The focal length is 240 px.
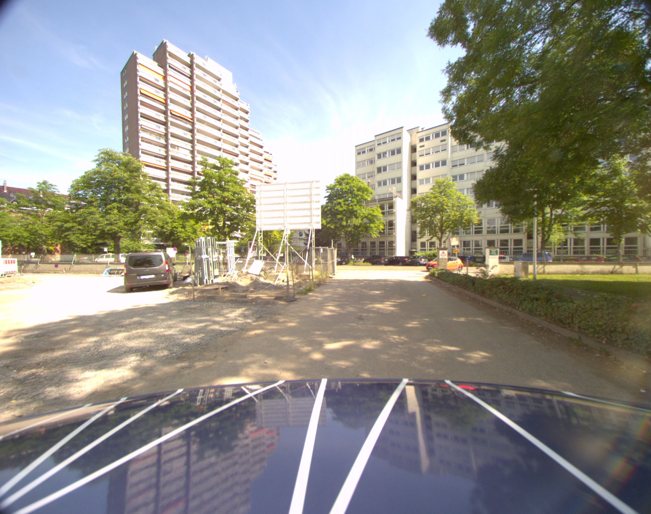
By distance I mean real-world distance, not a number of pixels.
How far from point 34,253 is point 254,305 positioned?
283 ft

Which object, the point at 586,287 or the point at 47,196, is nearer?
the point at 586,287

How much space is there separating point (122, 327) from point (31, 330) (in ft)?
6.57

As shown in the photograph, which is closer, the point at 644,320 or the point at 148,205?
the point at 644,320

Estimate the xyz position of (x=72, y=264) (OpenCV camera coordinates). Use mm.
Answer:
(-23398, 654, 22044)

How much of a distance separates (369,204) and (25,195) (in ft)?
152

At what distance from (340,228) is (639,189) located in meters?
27.2

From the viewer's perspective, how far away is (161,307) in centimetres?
831

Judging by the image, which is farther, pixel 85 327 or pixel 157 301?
pixel 157 301

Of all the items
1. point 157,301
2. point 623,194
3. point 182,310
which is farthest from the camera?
point 623,194

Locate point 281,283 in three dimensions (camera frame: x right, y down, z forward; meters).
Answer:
(-2.61, 1.52, 14.02)

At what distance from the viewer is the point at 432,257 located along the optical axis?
40.1 m

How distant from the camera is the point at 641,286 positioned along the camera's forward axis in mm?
10017

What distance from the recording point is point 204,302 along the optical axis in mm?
8741

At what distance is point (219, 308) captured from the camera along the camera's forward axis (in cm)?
784

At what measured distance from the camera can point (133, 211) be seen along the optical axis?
27.4 meters

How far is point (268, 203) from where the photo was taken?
17.9 meters

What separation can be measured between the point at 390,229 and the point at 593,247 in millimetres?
31898

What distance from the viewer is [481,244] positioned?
4254 cm

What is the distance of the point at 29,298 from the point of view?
32.9 ft

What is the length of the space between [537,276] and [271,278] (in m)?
16.5

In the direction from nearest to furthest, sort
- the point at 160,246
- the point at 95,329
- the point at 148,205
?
1. the point at 95,329
2. the point at 148,205
3. the point at 160,246

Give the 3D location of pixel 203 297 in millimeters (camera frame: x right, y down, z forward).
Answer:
(-4655, 1564, 9139)
